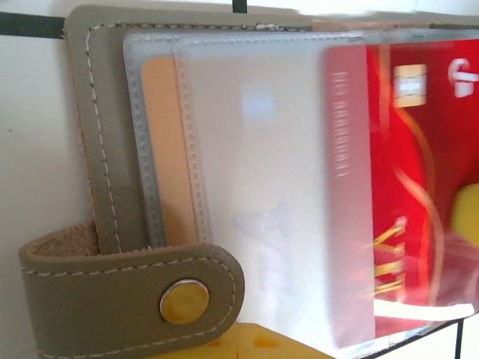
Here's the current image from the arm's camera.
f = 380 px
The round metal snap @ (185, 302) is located 3.2 cm from the end effector's fingertips.
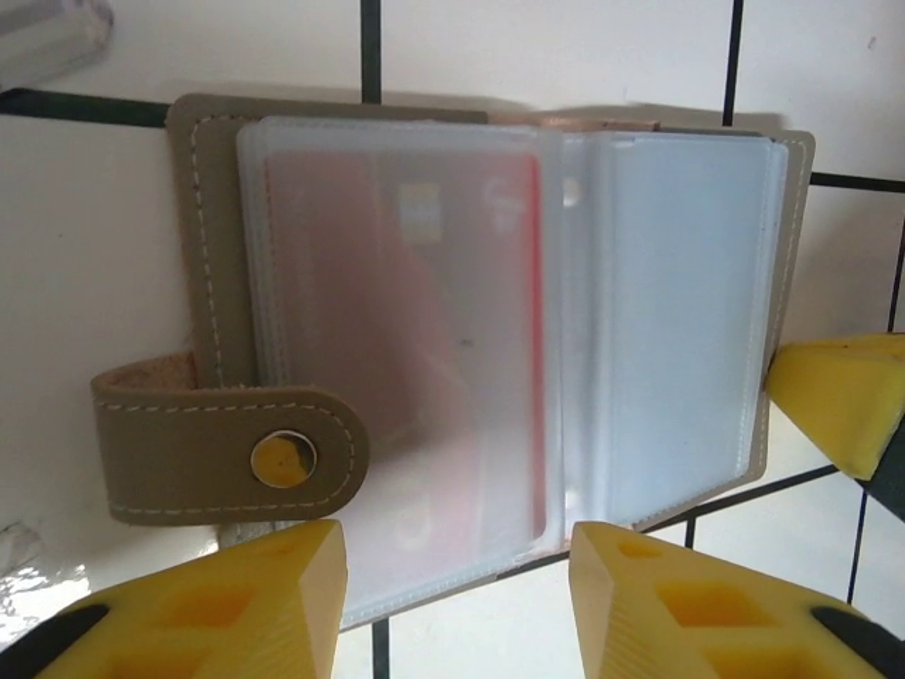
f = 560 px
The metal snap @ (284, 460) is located 3.3 cm from the end effector's fingertips.
